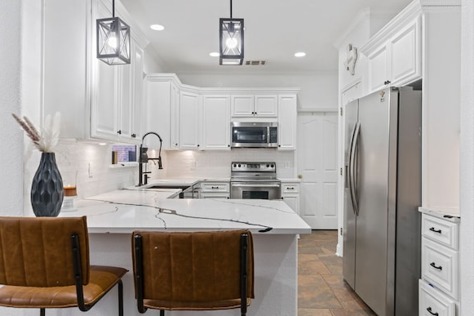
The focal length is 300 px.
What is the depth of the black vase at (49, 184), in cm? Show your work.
Endpoints: (47, 152), (46, 217)
Real span: about 34.7 cm
Span in pixels = sqrt((47 - 46)^2 + (217 - 152)^2) = 65 px
Distance from the camera = focal length * real span / span in pixels = 300 * 34.7 / 65 = 160.2 cm
